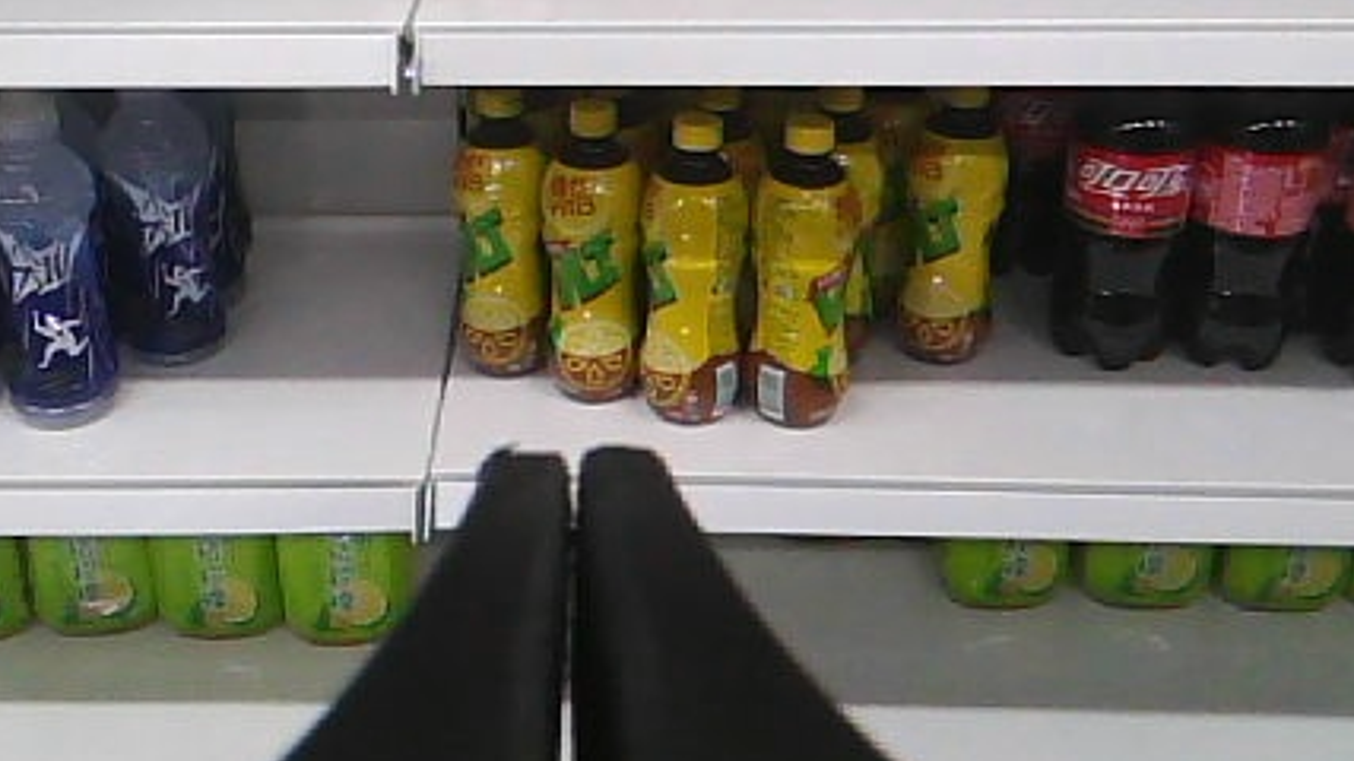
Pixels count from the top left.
the yellow label seen at x=807, y=229 aperture needed - 5.2 centimeters.
3D distance between the yellow label seen at x=807, y=229 and the coke seen at x=1130, y=160 - 22.4 centimeters.
the coke seen at x=1130, y=160 depth (from camera) - 100.2 centimeters.
